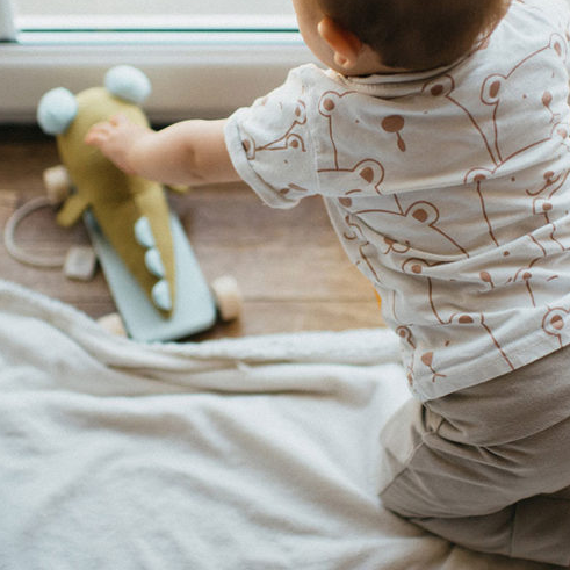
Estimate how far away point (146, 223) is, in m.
1.06
